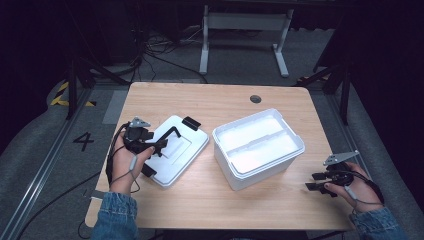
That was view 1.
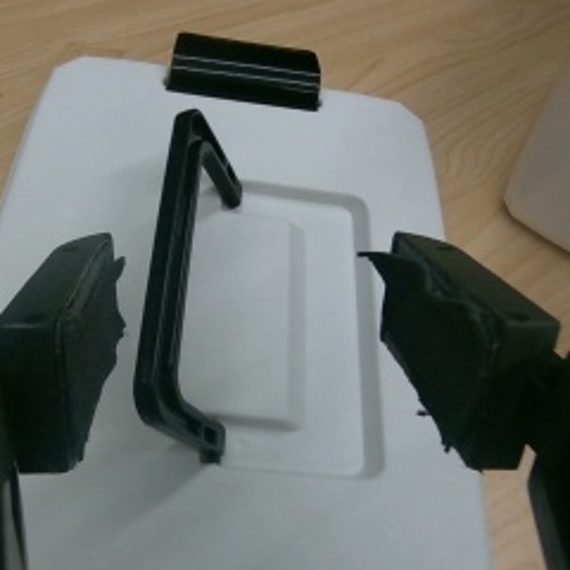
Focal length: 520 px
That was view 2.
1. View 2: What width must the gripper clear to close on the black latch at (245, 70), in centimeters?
about 2.8 cm
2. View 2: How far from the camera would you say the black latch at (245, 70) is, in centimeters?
about 23.1 cm
